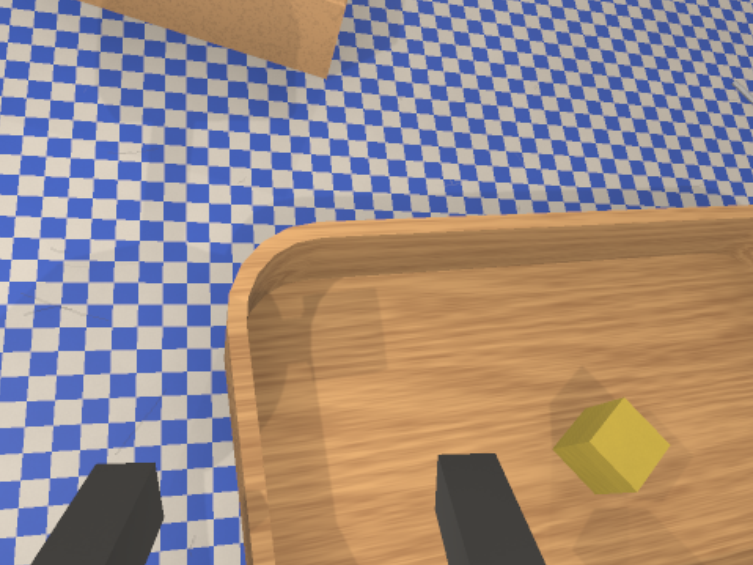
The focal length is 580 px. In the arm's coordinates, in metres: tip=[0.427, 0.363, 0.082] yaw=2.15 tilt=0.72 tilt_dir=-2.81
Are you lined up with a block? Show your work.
Block: at (612, 447)
Spot straight below the gripper: (268, 495)
Offset right in the picture ~ 0.124 m
Offset up in the picture ~ 0.014 m
Picture right, in the arm's axes = (cos(yaw), sin(yaw)) = (cos(2.15), sin(2.15)) = (-0.547, 0.837)
Picture up, in the arm's axes = (-sin(yaw), cos(yaw)) = (-0.837, -0.547)
Move = offset right * picture right + offset up * picture up = 0.124 * (-0.547, 0.837) + 0.014 * (-0.837, -0.547) = (-0.080, 0.096) m
Target = tip + move = (0.427, 0.363) + (-0.080, 0.096) = (0.347, 0.459) m
Length of the move = sqrt((-0.080)**2 + 0.096**2) = 0.125 m
Lined up (within 0.02 m)? 0.125 >= 0.02, so no
